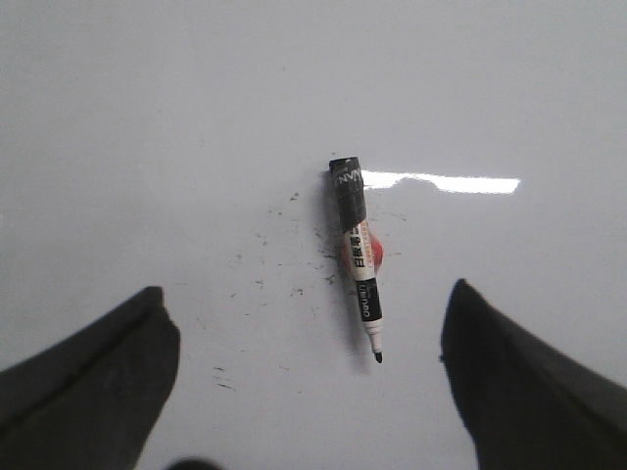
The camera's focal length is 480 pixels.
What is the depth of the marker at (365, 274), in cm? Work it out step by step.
Actual size ≈ 13.6 cm
Edges: (343, 159), (382, 355)
Size in the image = √((382 − 343)² + (355 − 159)²) = 200 px
Depth = focal length × actual size ÷ size in the image = 480 × 13.6 ÷ 200 = 32.6 cm
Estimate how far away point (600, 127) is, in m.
0.339
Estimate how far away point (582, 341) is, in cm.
34.5
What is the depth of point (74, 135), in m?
0.341
